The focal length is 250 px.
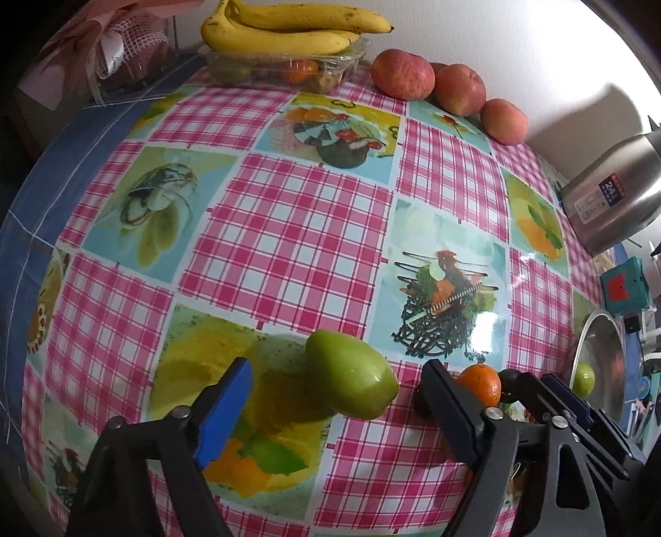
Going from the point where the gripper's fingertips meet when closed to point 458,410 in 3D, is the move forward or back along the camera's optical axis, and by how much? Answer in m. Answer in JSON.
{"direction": "back", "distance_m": 0.056}

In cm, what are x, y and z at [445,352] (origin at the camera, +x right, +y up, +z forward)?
(7.6, -4.2, 15.9)

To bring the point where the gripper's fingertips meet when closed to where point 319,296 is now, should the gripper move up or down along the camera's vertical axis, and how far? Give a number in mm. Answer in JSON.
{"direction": "up", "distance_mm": 31}

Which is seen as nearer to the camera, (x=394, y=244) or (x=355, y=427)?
(x=355, y=427)

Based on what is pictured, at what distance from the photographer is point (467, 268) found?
0.595ft

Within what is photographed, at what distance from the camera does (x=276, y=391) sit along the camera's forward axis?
13.6 centimetres

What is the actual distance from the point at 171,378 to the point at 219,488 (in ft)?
0.251

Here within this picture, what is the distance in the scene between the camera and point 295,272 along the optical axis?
15.8cm

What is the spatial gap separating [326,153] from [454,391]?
0.193 metres

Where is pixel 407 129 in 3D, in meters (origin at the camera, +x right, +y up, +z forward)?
(0.075, 0.168, 0.217)

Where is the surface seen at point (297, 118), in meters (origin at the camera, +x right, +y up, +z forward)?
(-0.035, 0.163, 0.197)

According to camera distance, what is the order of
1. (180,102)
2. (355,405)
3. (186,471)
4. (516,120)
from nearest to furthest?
(186,471) → (355,405) → (180,102) → (516,120)

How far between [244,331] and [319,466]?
3.70 inches

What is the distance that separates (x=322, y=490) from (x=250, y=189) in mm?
211

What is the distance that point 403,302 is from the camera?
16.5 cm

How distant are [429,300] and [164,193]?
0.716ft

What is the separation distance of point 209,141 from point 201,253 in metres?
0.113

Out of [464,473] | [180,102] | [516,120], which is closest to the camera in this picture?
[464,473]

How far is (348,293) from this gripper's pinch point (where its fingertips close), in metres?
0.045

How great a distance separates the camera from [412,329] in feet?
0.527

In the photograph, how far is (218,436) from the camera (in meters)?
0.070

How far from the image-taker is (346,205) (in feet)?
0.583

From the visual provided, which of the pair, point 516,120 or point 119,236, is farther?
point 516,120

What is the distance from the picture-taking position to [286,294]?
0.502ft

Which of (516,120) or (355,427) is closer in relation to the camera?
(355,427)

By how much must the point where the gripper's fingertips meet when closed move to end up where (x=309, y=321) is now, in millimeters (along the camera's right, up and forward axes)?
(-15, 16, 21)

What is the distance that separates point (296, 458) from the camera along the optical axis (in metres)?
0.126
